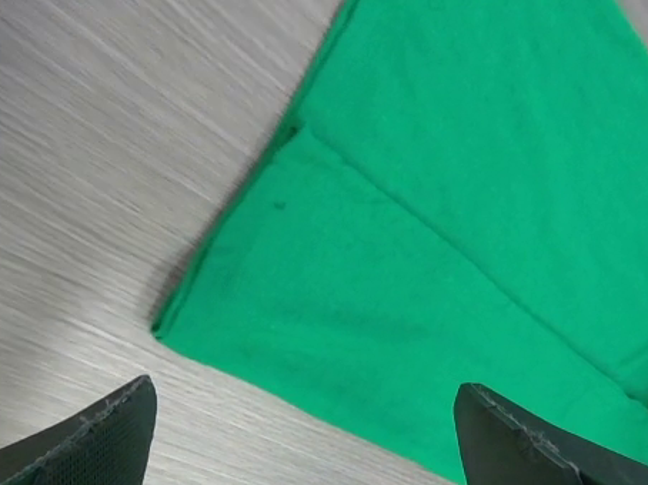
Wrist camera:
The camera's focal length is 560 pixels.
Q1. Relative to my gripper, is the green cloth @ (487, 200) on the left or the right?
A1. Right.

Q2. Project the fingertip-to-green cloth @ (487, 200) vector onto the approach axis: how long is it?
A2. 190 mm.

